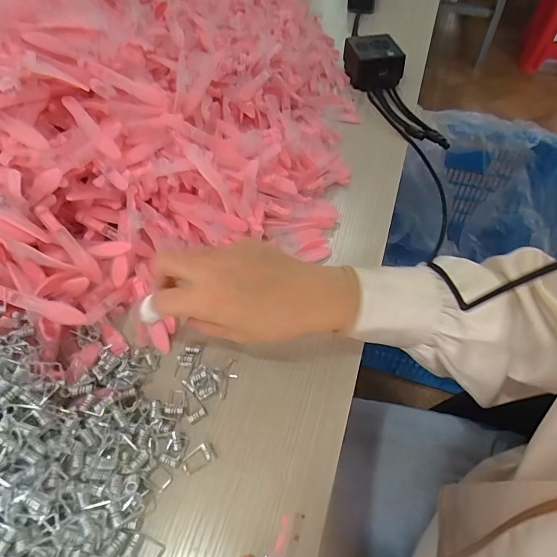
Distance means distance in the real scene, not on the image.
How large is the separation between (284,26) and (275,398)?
55.7 centimetres

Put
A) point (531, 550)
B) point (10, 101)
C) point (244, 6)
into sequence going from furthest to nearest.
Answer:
point (244, 6) → point (10, 101) → point (531, 550)

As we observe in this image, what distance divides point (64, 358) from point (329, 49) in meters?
0.601

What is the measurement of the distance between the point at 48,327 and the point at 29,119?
7.33 inches

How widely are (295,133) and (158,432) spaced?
34.0 centimetres

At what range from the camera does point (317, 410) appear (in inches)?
12.90

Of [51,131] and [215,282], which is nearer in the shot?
[215,282]

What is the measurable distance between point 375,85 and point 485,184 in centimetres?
77.9

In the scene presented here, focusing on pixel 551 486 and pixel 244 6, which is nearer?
pixel 551 486

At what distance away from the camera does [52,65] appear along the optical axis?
0.355 meters

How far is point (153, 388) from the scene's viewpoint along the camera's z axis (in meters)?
0.342

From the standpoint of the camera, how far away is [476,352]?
312 mm

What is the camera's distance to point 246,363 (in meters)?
0.350

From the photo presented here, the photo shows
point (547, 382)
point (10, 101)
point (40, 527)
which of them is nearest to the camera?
point (40, 527)

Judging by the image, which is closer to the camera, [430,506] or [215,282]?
[215,282]

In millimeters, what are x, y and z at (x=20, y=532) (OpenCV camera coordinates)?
(-151, 150, 253)

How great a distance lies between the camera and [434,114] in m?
1.039

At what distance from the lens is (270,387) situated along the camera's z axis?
1.107 feet

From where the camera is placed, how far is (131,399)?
0.326 meters

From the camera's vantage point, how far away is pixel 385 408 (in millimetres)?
536

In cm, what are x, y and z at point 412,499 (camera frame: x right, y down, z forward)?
(14.9, 24.4, 43.8)

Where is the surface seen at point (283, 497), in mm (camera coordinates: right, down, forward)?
(4, 157, 291)

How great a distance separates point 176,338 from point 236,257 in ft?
0.383
